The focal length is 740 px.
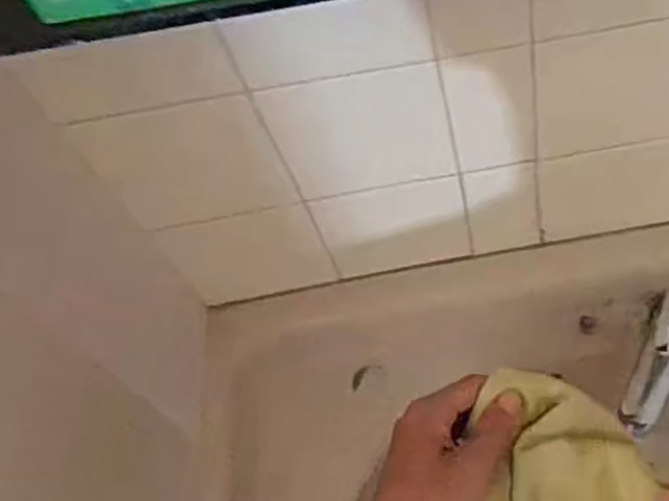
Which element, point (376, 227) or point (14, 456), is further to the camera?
point (14, 456)

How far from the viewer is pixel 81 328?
729 millimetres

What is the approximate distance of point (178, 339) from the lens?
0.796 m

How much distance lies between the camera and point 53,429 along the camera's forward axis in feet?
2.348

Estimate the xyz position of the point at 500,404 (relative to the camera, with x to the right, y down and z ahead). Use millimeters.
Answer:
(106, 96, 460)

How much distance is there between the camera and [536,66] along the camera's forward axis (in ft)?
1.368

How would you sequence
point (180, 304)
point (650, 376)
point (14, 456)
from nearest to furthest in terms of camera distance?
point (650, 376) → point (14, 456) → point (180, 304)

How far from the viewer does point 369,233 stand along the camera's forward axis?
0.563 meters

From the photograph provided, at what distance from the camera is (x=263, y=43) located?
40.9 centimetres

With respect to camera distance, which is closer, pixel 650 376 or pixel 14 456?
pixel 650 376

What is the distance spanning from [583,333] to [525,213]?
0.417 ft

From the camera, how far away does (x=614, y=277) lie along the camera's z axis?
58.0 centimetres

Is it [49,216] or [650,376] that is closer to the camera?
[650,376]

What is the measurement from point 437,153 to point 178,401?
17.34 inches

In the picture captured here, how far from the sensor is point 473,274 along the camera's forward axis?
0.611 meters

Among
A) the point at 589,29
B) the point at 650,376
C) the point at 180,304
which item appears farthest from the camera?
the point at 180,304

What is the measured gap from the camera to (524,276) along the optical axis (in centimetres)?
60.4

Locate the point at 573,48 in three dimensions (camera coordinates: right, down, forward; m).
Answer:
(0.141, -0.119, 0.410)

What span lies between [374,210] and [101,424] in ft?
1.194

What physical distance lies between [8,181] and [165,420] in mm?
283

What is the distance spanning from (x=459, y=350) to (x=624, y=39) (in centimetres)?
30.8

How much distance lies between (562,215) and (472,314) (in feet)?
0.387

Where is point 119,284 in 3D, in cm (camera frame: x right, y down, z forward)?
(-19.1, 2.9, 75.1)
